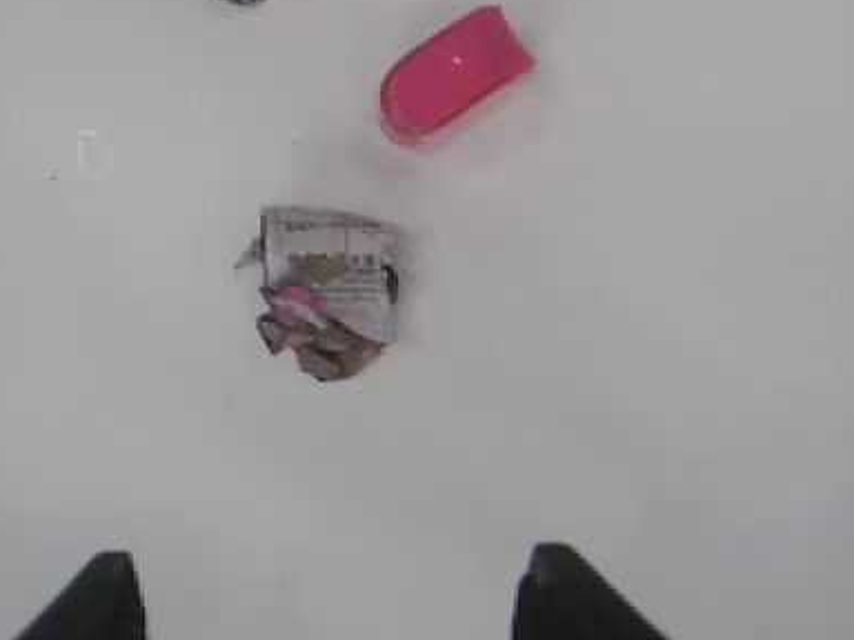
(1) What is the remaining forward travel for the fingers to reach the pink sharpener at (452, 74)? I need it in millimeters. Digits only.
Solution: 159
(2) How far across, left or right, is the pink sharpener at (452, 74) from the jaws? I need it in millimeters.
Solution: right 34
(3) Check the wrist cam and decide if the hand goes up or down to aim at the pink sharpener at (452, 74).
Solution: up
